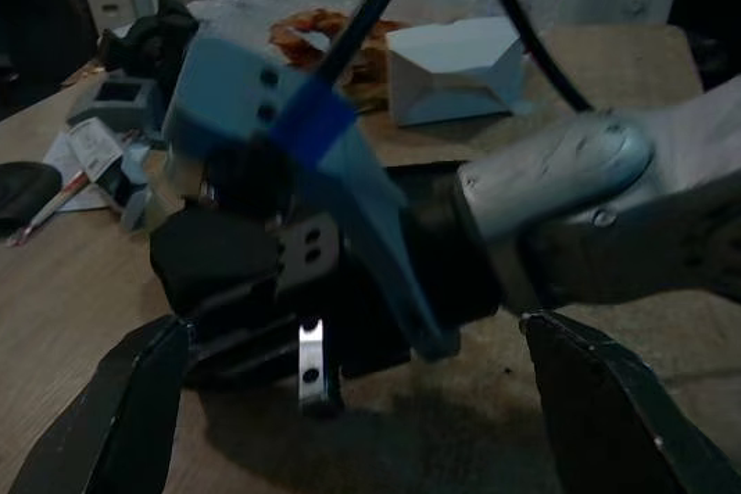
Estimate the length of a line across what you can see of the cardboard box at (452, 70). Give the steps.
Physical size ≈ 10.3 cm
Endpoints: (388, 79), (520, 61)
Size in pixels = √((520 - 388)² + (79 - 61)²) = 133 px
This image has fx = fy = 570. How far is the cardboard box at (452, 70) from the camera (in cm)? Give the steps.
Depth = focal length × physical size / size in pixels = 570 × 10.3 / 133 = 44.1 cm
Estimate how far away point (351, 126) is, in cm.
16.9
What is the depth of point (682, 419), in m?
0.072
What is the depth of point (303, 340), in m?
0.193
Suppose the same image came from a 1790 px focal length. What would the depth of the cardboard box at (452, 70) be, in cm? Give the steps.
Depth = focal length × physical size / size in pixels = 1790 × 10.3 / 133 = 138.6 cm
